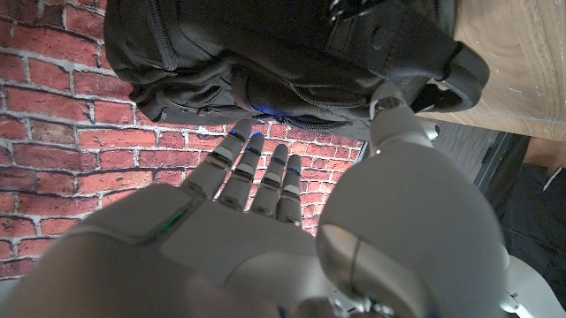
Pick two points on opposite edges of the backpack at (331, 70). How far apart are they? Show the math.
Physical span ≈ 41.8 cm
Opposite edges: (114, 70), (488, 70)
Apparent span = 488 - 114 = 374 px
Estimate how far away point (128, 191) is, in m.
0.674
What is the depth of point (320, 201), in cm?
120.4
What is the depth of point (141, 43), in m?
0.200
